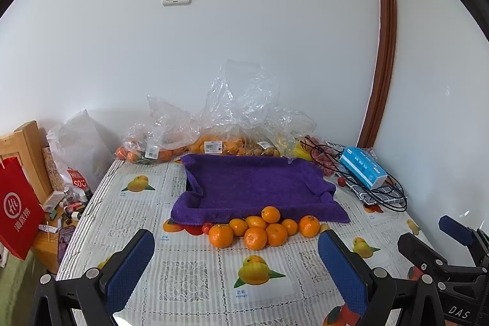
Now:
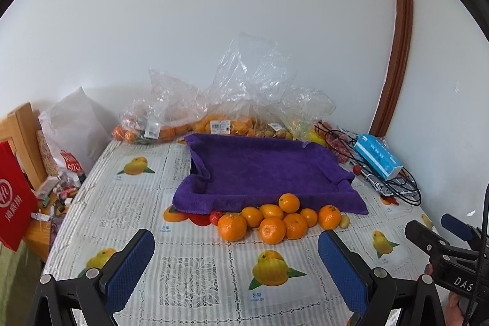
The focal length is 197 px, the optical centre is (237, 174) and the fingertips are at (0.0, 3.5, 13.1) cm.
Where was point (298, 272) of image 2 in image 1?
[279, 273]
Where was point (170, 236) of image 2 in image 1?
[169, 244]
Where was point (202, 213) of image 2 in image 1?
[196, 224]
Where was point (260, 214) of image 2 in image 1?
[245, 224]
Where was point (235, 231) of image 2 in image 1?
[223, 239]
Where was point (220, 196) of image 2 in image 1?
[211, 210]
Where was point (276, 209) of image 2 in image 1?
[260, 220]
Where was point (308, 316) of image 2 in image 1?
[287, 312]
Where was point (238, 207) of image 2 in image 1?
[227, 219]
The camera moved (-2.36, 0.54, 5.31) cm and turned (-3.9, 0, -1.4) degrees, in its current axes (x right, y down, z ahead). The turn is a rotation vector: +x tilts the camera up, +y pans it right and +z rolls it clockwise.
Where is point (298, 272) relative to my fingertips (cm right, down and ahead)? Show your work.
Match in image 1: (279, 273)
Lens distortion: too large to triangulate
Depth: about 25.1 cm
Right of the camera: about 9.0 cm
Down from the camera: about 14.2 cm
Offset = (right, down, depth) - fingertips = (9.0, 14.2, 25.1) - (0.0, 3.5, 13.1) = (9.0, 10.7, 12.0) cm
If I closed now, would that point be between the fingertips? no
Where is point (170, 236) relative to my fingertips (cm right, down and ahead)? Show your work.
Match in image 1: (169, 244)
Lens distortion: small
With the camera's turn undone = (169, 244) rotated by (3.9, 0, 1.4) degrees = (169, 228)
Disparity in y = 228 - 236 = -8 px, too small to triangulate
Depth: about 27.7 cm
Right of the camera: about -10.1 cm
Down from the camera: about 9.4 cm
Offset = (right, down, depth) - fingertips = (-10.1, 9.4, 27.7) - (0.0, 3.5, 13.1) = (-10.1, 5.9, 14.6) cm
If I closed now, would that point be between the fingertips? no
